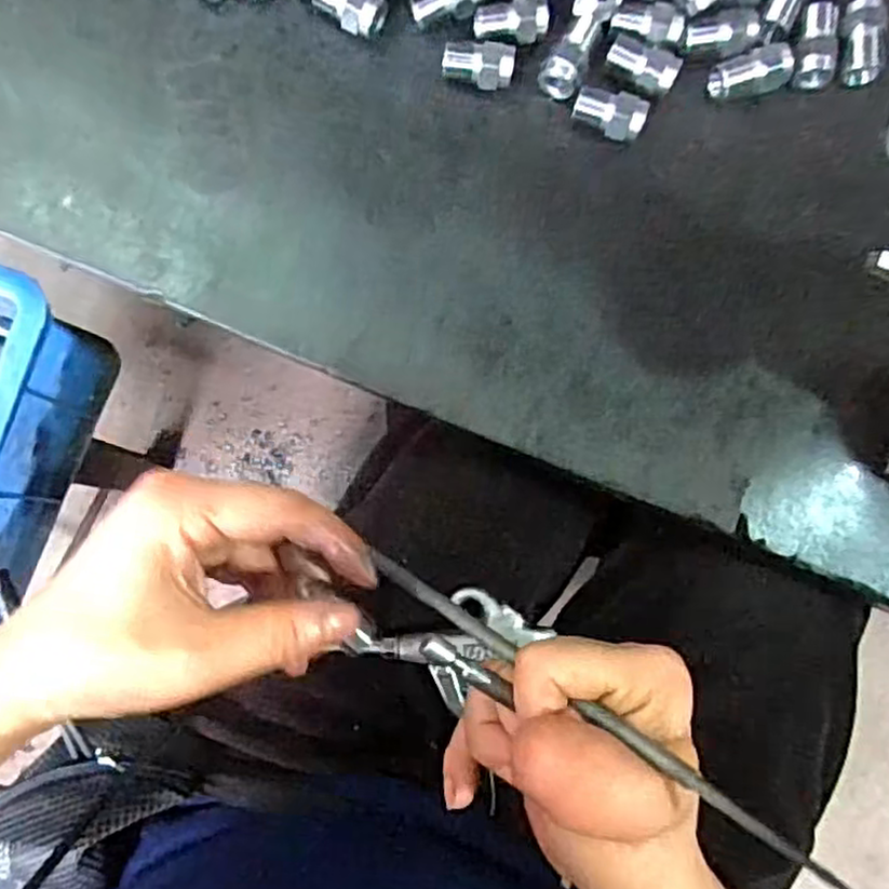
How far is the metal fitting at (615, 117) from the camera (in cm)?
31.5
